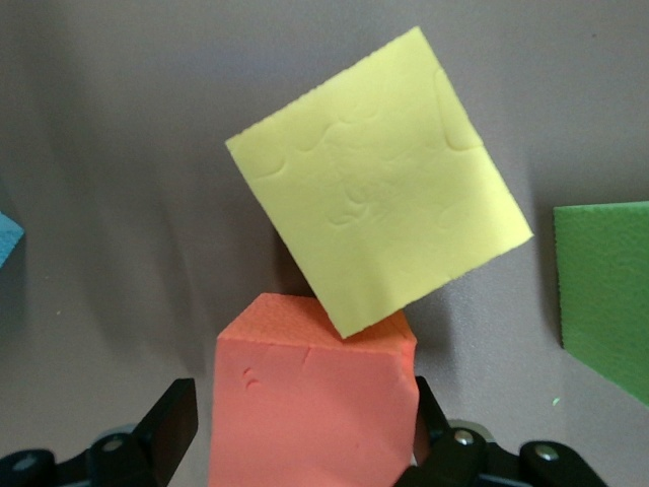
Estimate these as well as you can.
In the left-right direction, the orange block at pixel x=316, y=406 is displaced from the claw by 8 millimeters to the right.
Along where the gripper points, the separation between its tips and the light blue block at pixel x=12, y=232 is 12 millimeters.
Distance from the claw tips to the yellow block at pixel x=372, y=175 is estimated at 103 millimeters.
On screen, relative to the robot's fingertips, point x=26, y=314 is higher.
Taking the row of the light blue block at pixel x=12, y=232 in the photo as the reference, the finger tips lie below it.
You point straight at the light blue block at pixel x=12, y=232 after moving 124 millimeters to the left and 64 millimeters up.
